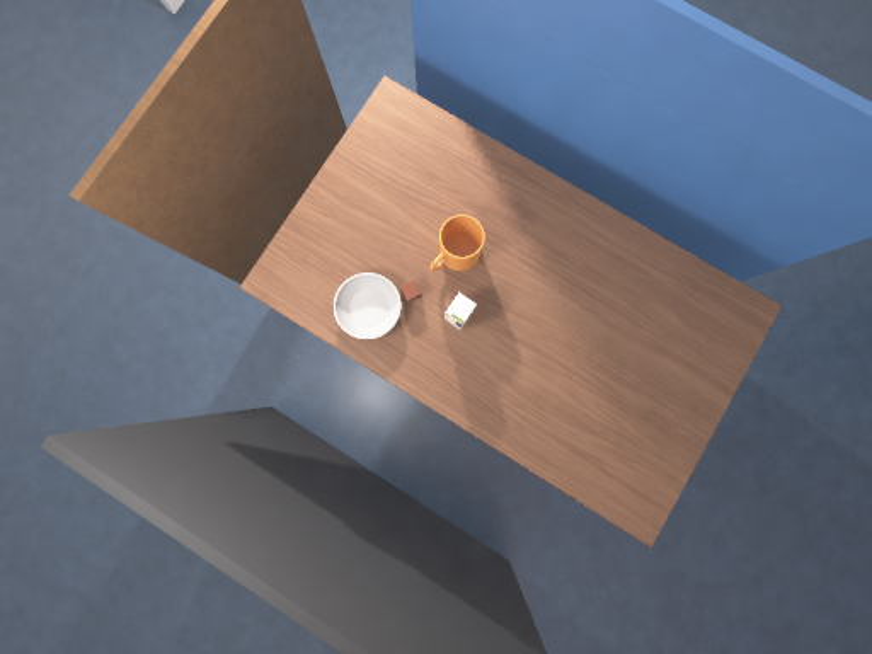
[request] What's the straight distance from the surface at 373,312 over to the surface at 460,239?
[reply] Around 236 mm.
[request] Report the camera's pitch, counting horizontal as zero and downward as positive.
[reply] Around 83°.
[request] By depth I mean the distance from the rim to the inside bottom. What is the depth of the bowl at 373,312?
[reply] Around 29 mm.
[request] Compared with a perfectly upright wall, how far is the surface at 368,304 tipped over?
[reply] Around 90°.
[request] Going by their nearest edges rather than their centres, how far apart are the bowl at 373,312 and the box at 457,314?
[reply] Around 89 mm.
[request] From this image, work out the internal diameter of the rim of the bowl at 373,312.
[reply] Around 126 mm.
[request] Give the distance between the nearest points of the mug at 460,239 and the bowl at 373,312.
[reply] Around 78 mm.
